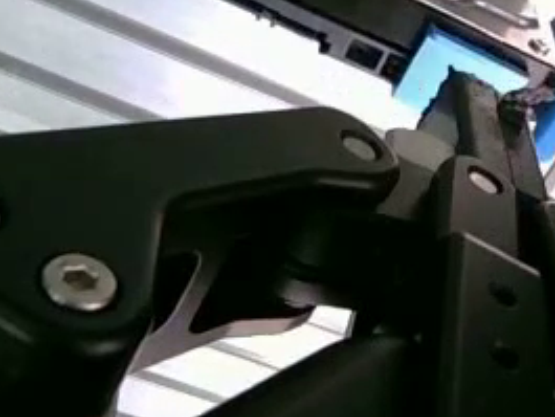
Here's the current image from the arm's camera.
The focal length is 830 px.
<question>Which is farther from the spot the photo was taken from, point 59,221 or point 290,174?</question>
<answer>point 290,174</answer>
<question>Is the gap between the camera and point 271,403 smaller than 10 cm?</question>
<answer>Yep</answer>
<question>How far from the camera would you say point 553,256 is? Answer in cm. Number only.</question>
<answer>11.1</answer>
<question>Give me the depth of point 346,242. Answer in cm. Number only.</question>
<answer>11.0</answer>
